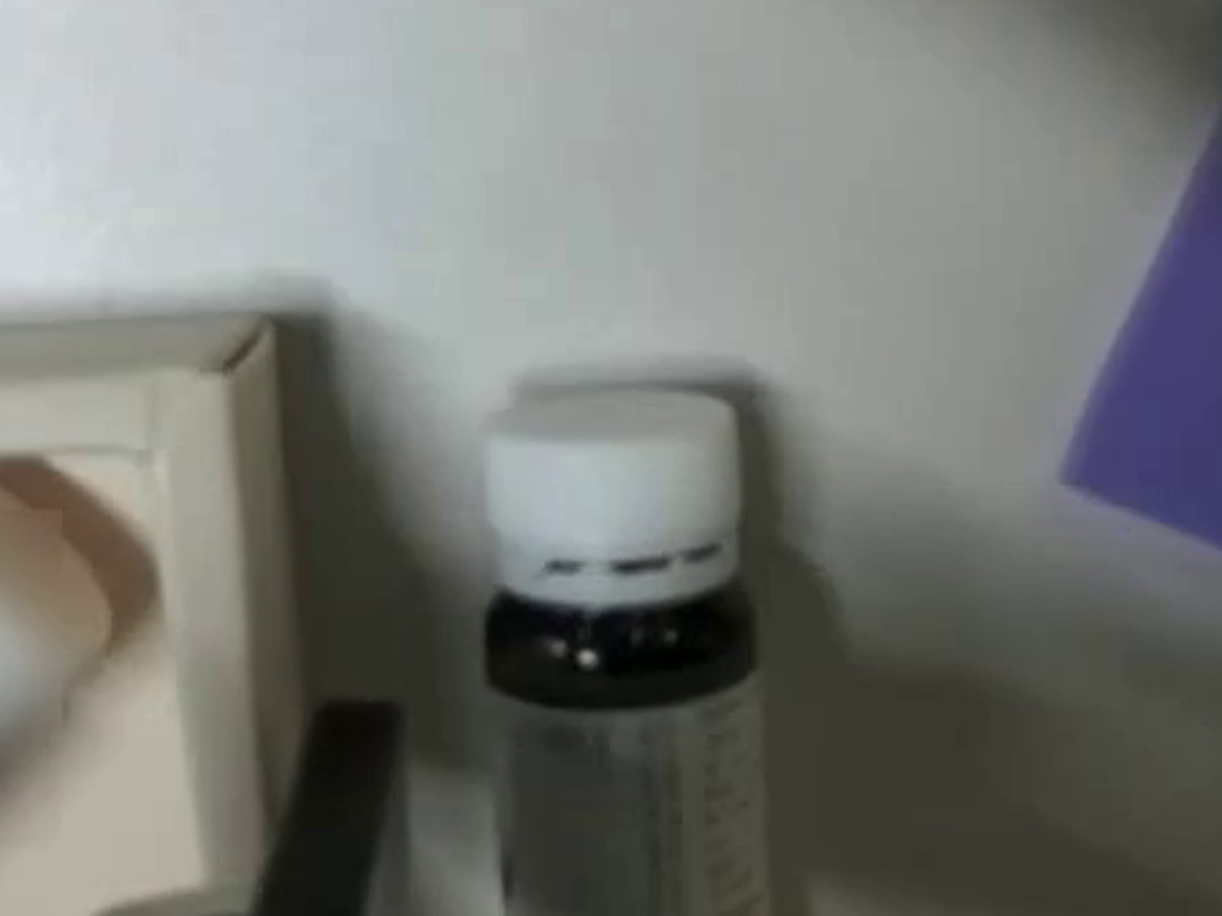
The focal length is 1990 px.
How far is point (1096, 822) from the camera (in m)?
0.190
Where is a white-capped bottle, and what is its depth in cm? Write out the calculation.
Position in the image: (621, 640)
Opposite edges: (500, 799), (759, 783)
Size in pixels = √((759 − 500)² + (799 − 783)²) = 259 px
Actual size ≈ 2.2 cm
Distance = focal length × actual size ÷ size in pixels = 1990 × 2.2 ÷ 259 = 16.9 cm
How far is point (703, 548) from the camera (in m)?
0.163
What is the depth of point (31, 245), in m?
0.175
